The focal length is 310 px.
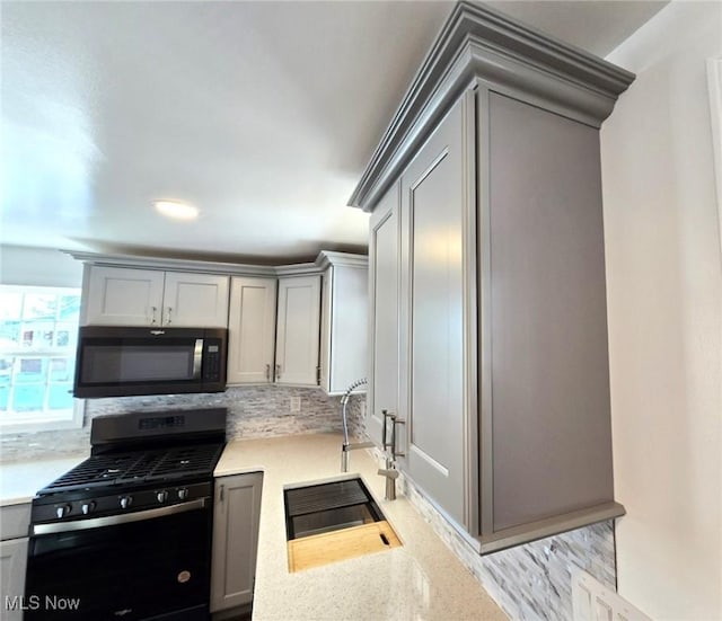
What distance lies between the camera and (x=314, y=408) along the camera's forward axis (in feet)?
9.29

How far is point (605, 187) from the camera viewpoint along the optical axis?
0.73 metres

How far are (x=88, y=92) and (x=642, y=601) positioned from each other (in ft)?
5.84

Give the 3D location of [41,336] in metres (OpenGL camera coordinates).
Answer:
(-2.41, -0.20, -2.34)

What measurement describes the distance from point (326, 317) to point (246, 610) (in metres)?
1.99

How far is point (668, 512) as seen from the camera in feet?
1.96

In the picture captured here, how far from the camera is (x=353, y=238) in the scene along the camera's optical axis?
2.12m

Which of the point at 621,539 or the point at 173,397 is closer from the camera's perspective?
the point at 621,539

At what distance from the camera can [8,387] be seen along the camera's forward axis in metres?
2.23

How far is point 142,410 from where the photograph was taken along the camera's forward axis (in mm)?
2395

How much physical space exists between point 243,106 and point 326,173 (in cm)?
42

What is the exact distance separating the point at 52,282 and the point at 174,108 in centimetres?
230

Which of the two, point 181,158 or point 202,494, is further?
point 202,494

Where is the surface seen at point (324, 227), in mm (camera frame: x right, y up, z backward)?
(-222, 505, -1878)

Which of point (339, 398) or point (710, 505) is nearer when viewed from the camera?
point (710, 505)

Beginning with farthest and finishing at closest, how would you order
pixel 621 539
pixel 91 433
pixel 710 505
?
pixel 91 433 > pixel 621 539 > pixel 710 505

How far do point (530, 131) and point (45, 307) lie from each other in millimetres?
3233

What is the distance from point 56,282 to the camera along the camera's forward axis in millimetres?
2350

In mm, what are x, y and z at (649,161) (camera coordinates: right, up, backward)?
(599, 310, -645)

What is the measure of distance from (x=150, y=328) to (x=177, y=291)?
33 cm

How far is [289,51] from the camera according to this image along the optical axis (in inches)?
28.6

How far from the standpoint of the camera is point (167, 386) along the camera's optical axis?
216 cm

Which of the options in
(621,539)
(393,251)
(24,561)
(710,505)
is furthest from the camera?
(24,561)
